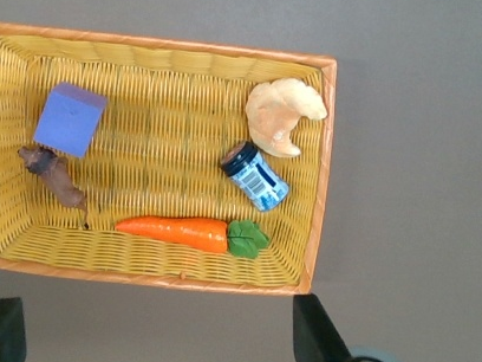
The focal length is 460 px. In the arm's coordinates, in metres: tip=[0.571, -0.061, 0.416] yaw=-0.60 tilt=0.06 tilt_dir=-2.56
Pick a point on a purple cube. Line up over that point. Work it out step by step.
Purple cube: pixel (73, 110)
Where the gripper would land: (186, 127)
Offset right in the picture ~ -0.121 m
Offset up in the picture ~ 0.029 m
Picture right, in the arm's axes = (cos(yaw), sin(yaw)) = (cos(-0.60), sin(-0.60)) = (0.825, -0.565)
Picture up, in the arm's axes = (-sin(yaw), cos(yaw)) = (0.565, 0.825)
Move = offset right * picture right + offset up * picture up = -0.121 * (0.825, -0.565) + 0.029 * (0.565, 0.825) = (-0.083, 0.092) m
Target = tip + move = (0.571, -0.061) + (-0.083, 0.092) = (0.488, 0.031) m
Distance to move = sqrt((-0.083)**2 + 0.092**2) = 0.124 m
Lined up already (within 0.02 m)? 0.124 >= 0.02, so no
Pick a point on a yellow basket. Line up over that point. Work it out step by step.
Yellow basket: pixel (173, 116)
Where the gripper would land: (186, 127)
Offset right in the picture ~ -0.015 m
Offset up in the picture ~ 0.014 m
Picture right, in the arm's axes = (cos(yaw), sin(yaw)) = (cos(-0.60), sin(-0.60)) = (0.825, -0.565)
Picture up, in the arm's axes = (-sin(yaw), cos(yaw)) = (0.565, 0.825)
Move = offset right * picture right + offset up * picture up = -0.015 * (0.825, -0.565) + 0.014 * (0.565, 0.825) = (-0.004, 0.020) m
Target = tip + move = (0.571, -0.061) + (-0.004, 0.020) = (0.567, -0.041) m
Distance to move = sqrt((-0.004)**2 + 0.020**2) = 0.02040 m
Lined up already (within 0.02 m)? 0.02040 >= 0.02, so no
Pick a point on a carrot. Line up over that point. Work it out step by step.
Carrot: pixel (209, 234)
Where the gripper would land: (186, 127)
Offset right in the picture ~ 0.029 m
Offset up in the picture ~ -0.129 m
Picture right, in the arm's axes = (cos(yaw), sin(yaw)) = (cos(-0.60), sin(-0.60)) = (0.825, -0.565)
Picture up, in the arm's axes = (-sin(yaw), cos(yaw)) = (0.565, 0.825)
Move = offset right * picture right + offset up * picture up = 0.029 * (0.825, -0.565) + (-0.129) * (0.565, 0.825) = (-0.049, -0.123) m
Target = tip + move = (0.571, -0.061) + (-0.049, -0.123) = (0.522, -0.184) m
Distance to move = sqrt((-0.049)**2 + (-0.123)**2) = 0.132 m
Lined up already (within 0.02 m)? 0.132 >= 0.02, so no
